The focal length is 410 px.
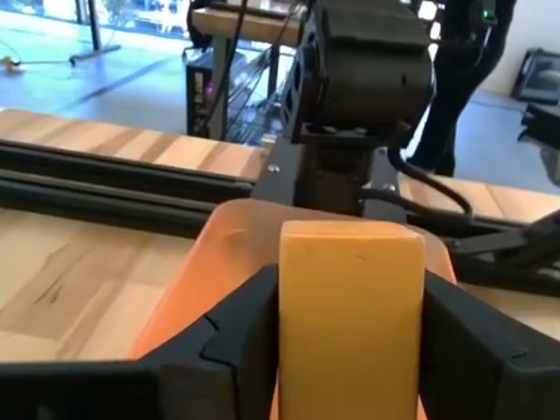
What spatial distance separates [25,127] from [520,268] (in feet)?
1.63

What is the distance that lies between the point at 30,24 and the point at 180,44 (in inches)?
59.08

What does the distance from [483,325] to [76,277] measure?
0.852 ft

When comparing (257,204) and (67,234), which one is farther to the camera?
(67,234)

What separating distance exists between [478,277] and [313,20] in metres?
0.21

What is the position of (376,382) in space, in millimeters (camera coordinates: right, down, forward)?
(20, 36, 83)

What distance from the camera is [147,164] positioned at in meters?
0.36

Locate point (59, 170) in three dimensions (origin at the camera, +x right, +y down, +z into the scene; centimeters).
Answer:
(-18.6, -3.3, 35.2)

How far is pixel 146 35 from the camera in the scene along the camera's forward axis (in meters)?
4.05

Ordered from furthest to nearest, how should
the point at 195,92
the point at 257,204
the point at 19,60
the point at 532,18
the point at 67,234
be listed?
the point at 532,18 → the point at 19,60 → the point at 195,92 → the point at 67,234 → the point at 257,204

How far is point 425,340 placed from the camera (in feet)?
0.27

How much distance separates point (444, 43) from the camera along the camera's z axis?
1504 mm

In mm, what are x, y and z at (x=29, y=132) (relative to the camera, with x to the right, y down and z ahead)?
(-266, -82, 445)

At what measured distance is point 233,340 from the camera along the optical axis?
0.07 m

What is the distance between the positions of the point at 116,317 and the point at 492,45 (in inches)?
65.36

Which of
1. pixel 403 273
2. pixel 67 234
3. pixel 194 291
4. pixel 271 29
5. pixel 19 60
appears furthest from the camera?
pixel 19 60

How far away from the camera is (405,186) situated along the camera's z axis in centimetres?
42.0

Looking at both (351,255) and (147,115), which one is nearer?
(351,255)

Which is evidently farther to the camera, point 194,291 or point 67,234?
point 67,234

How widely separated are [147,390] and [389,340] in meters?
0.06

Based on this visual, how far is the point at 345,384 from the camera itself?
0.08m

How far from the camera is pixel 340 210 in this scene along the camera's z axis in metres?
0.29

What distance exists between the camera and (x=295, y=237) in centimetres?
8.3
